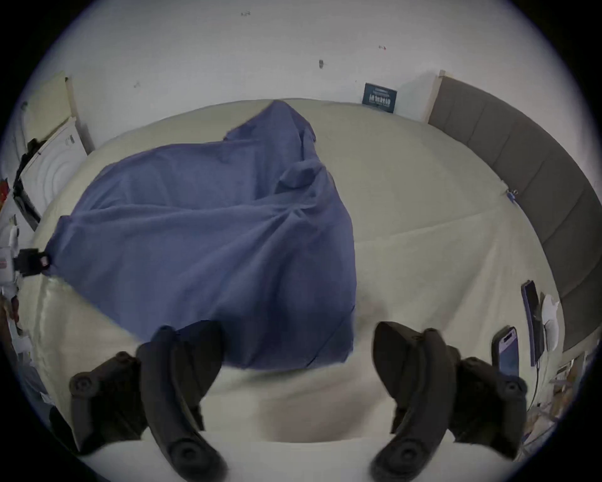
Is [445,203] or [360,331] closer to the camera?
[360,331]

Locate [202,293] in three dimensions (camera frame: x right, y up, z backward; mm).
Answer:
(-80, -42, -127)

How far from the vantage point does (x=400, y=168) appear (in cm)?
26.7

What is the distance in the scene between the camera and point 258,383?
0.10 metres

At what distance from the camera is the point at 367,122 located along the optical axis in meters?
0.42

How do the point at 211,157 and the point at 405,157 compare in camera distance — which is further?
the point at 405,157

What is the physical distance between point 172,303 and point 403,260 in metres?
0.22

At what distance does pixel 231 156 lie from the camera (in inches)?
9.15

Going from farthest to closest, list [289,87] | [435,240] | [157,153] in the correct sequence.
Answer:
1. [289,87]
2. [157,153]
3. [435,240]

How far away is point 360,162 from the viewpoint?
0.866ft

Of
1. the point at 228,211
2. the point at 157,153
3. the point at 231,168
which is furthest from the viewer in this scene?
the point at 157,153

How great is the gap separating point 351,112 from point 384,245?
0.54 m

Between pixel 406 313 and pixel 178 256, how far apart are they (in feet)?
0.71

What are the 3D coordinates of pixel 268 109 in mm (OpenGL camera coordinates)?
(-54, 221, -242)

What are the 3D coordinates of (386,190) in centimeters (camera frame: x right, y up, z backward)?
(12.0, 7.2, -22.6)

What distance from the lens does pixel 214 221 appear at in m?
0.14

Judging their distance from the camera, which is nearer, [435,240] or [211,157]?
[435,240]

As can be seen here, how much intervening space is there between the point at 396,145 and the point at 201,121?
0.57 m

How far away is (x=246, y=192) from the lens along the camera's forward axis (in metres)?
0.19

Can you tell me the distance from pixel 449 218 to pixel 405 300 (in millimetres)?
163

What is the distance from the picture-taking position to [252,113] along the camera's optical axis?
17.25 inches

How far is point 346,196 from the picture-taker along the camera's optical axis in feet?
0.70

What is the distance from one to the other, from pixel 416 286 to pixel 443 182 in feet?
0.80
